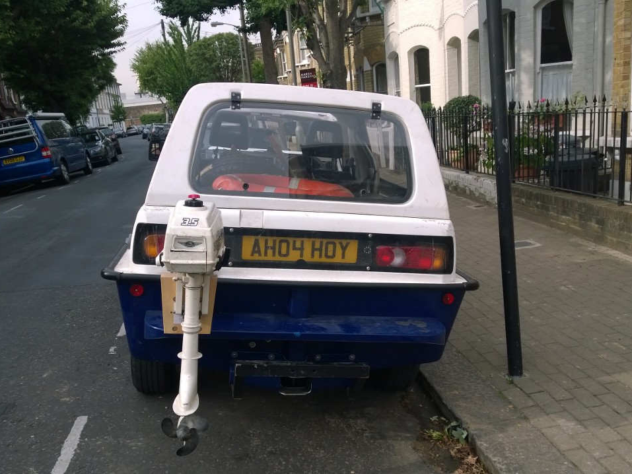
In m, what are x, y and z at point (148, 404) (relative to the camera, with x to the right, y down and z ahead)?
(-1.06, 1.06, 4.06)

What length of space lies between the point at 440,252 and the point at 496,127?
1057mm

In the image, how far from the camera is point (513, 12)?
40.3ft

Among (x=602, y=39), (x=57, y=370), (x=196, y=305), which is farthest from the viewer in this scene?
(x=602, y=39)

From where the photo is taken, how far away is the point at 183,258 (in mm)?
2702

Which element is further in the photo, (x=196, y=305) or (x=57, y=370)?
(x=57, y=370)

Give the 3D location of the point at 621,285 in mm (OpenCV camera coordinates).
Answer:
(2749, 437, 5795)

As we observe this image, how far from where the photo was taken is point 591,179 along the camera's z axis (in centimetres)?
771

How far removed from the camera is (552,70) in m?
11.1

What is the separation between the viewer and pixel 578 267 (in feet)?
21.1

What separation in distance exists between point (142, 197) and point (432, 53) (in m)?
7.84

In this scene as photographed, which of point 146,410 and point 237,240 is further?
point 146,410

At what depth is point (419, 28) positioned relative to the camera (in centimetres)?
1634

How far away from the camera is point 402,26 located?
55.9ft

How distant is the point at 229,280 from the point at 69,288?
4.36m

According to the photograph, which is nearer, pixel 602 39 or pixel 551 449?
pixel 551 449

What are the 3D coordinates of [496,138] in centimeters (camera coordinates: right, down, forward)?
(112, -61, 397)

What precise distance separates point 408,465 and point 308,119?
1984mm

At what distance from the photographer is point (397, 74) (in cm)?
1917

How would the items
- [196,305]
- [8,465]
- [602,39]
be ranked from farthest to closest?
[602,39] > [8,465] > [196,305]

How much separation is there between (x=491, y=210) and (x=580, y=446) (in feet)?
22.6

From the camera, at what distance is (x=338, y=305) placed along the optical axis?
329 centimetres

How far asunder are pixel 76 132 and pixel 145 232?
20.3 m
